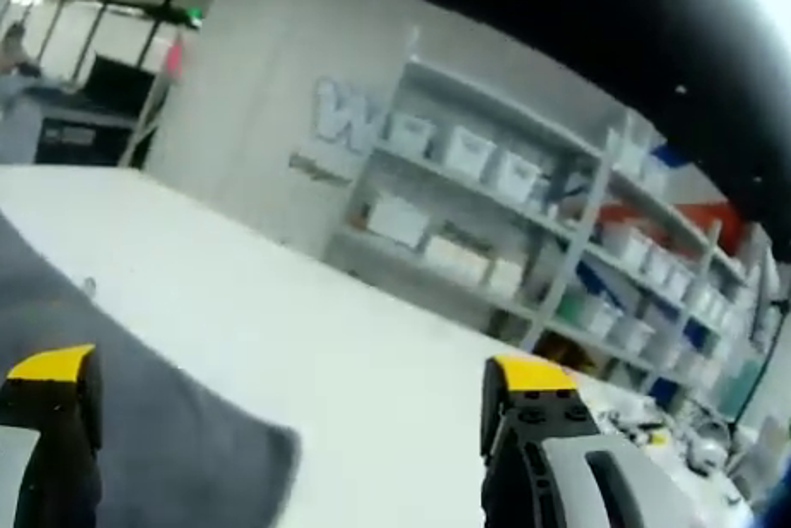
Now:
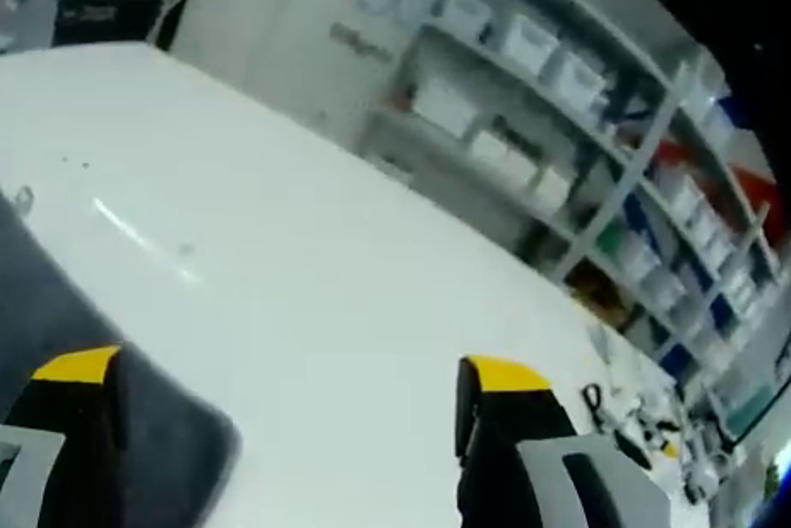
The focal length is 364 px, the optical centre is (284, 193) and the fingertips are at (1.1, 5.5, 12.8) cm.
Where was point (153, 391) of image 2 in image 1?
[225, 416]
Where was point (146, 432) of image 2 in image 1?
[228, 445]
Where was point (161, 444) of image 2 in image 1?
[240, 450]
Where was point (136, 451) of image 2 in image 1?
[216, 460]
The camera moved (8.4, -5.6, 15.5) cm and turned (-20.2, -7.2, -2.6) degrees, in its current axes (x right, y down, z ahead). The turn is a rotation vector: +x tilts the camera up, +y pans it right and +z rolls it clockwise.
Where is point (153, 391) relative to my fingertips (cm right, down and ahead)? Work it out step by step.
In image 1: (225, 416)
Lens distortion: significant, but it mostly cancels in the depth
With the camera's turn undone = (225, 416) rotated by (20.2, 7.2, 2.6) degrees = (270, 263)
Disparity in y = 263 − 391 = -128 px
Pixels from centre = 263 − 193 = 70 px
Depth = (focal length × move down − pixels from centre × move ahead) ÷ disparity = (364 × (-5.6) − 70 × 15.5) ÷ (-128) = (-2038.4 − 1085) ÷ (-128) = -3123.4 ÷ (-128) = 24.4 cm
Right of the camera ≈ -10.4 cm
Down from the camera ≈ 15.7 cm
From the fingertips = (right, down, depth) − fingertips = (-10.4, 15.7, 24.4) − (1.1, 5.5, 12.8) = (-11.5, 10.2, 11.6) cm
Would closing now pinch that exact spot? no
